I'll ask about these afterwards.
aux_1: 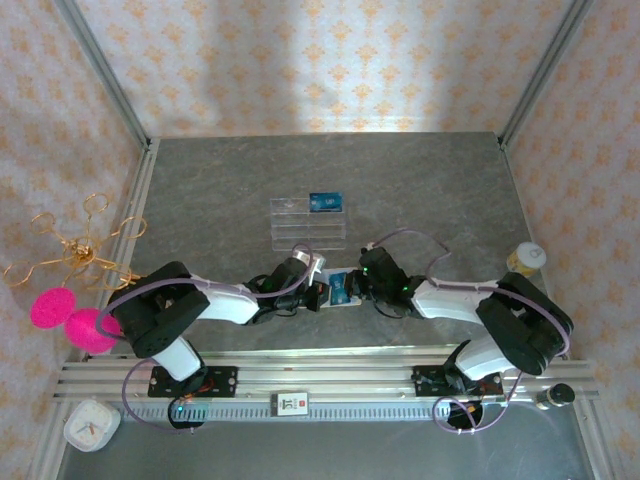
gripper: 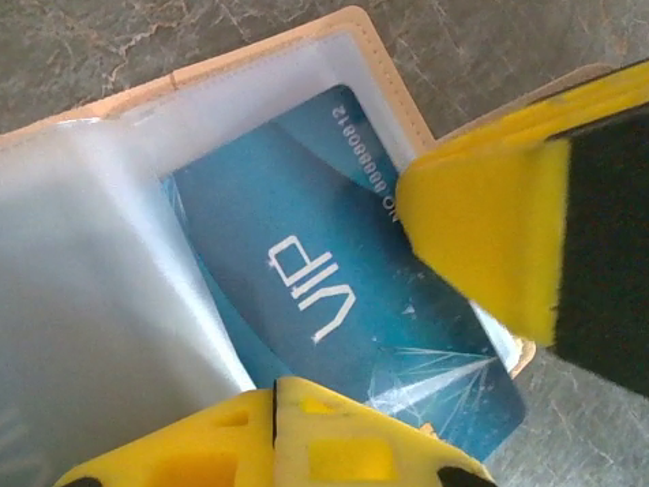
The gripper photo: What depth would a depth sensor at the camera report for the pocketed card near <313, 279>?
0.107 m

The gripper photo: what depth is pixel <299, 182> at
0.107 m

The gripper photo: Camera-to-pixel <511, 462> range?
0.146 m

